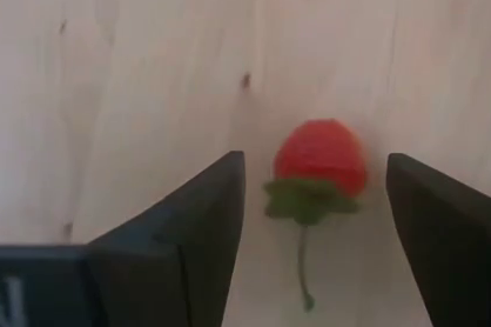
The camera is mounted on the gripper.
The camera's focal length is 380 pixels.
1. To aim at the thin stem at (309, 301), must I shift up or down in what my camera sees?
Down
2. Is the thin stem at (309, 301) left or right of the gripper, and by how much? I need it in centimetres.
Left by 0.2 cm
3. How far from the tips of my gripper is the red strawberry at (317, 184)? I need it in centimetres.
0.3 cm
